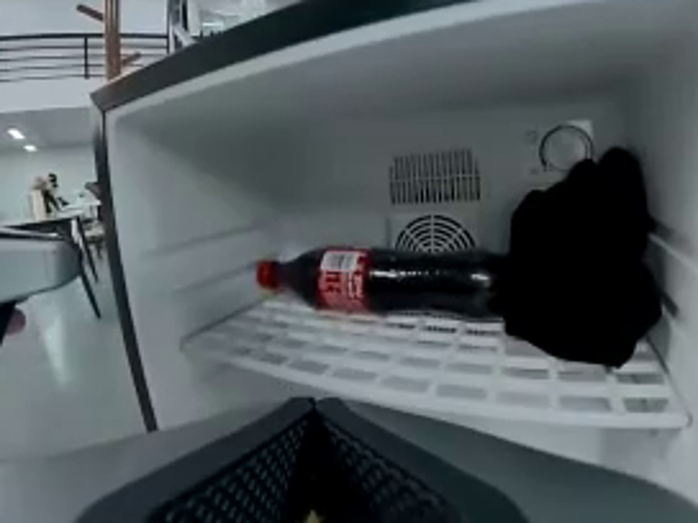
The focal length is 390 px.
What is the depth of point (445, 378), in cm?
23.1
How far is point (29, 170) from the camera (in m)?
5.29
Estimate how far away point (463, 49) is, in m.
0.17
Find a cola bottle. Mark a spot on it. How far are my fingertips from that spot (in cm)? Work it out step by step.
Where the fingertips would meet: at (301, 393), depth: about 10.7 cm
Cola bottle: at (355, 280), depth: about 32.9 cm
Forward = object depth - fingertip depth = 32.9 - 10.7 = 22.2 cm
Right of the fingertips: about 3.3 cm
Down from the fingertips: about 0.7 cm
Total distance = sqrt(forward^2 + right^2 + down^2) = sqrt(22.2^2 + 3.3^2 + 0.7^2) = 22.5 cm
